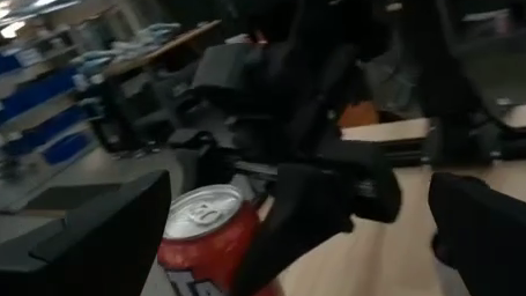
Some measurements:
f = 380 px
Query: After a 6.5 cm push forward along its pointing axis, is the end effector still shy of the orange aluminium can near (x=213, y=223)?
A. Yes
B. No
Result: A
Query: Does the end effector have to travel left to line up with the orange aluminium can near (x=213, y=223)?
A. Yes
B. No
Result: A
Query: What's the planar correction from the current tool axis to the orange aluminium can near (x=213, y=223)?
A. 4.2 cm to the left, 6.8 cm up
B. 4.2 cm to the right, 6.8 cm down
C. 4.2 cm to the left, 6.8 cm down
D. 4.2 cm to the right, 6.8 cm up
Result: C
